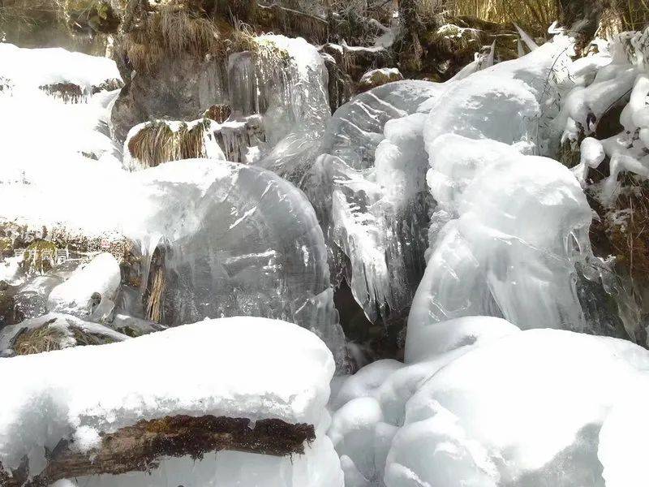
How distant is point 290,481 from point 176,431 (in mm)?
385

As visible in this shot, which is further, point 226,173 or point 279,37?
point 279,37

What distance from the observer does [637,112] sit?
3080mm

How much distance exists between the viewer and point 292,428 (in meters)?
1.69

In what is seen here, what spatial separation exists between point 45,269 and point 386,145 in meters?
2.27

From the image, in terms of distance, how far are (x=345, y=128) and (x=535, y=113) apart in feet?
4.83

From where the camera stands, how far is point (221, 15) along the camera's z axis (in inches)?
235

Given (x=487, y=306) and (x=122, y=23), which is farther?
(x=122, y=23)

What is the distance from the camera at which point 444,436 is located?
1.89 metres

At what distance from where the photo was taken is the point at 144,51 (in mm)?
5590

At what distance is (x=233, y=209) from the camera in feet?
10.8

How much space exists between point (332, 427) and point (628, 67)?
108 inches

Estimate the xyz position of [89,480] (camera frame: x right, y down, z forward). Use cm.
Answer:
(-71, 71, 170)

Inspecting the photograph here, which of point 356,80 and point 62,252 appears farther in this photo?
point 356,80

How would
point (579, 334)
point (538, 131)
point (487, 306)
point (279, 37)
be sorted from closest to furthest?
point (579, 334), point (487, 306), point (538, 131), point (279, 37)

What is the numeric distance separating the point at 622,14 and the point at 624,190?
1439 mm

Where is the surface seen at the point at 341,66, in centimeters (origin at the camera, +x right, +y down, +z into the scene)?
(19, -192, 616)

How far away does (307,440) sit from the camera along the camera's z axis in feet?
5.69

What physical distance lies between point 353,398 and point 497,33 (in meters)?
4.57

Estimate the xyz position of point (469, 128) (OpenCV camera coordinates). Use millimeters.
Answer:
(902, -715, 3521)

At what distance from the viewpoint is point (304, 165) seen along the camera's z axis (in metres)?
4.25

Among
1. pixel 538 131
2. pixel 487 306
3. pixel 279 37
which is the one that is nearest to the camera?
pixel 487 306

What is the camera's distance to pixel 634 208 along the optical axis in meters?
3.10
